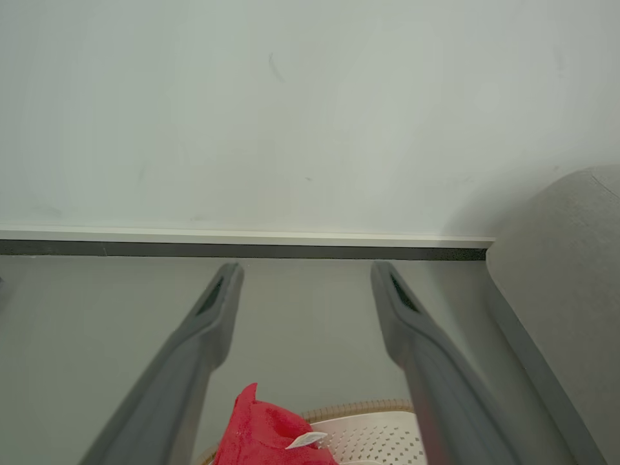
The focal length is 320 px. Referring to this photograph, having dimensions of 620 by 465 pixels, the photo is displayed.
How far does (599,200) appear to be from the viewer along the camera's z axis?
427 mm

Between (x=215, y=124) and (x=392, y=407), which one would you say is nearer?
(x=392, y=407)

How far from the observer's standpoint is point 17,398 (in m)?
0.400

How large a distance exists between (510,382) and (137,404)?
654 mm

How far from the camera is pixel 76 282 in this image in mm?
553

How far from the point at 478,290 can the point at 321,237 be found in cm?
36.5

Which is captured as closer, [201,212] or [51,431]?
[51,431]

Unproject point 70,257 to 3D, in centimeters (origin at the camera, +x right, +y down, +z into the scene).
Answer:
(-46.7, 4.8, 58.6)

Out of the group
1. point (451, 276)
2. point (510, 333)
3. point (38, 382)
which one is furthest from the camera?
point (451, 276)

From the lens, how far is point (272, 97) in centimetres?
46.3

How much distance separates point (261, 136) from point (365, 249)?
0.339 metres

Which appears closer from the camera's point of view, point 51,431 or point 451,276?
point 51,431

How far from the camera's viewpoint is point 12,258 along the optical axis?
559mm

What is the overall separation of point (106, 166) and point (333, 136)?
36.8 centimetres

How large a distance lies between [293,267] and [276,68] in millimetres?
377

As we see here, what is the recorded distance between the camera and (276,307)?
0.589 m

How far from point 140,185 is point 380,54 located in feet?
1.394

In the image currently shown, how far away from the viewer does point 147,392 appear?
0.198 ft

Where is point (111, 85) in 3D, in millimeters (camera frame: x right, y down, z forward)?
(-269, -200, 418)

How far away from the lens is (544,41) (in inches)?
18.19

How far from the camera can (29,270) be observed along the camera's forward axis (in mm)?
549

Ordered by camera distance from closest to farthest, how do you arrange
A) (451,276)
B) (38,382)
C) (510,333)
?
(38,382) → (510,333) → (451,276)

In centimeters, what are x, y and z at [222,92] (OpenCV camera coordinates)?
(-12.4, -19.9, 44.8)
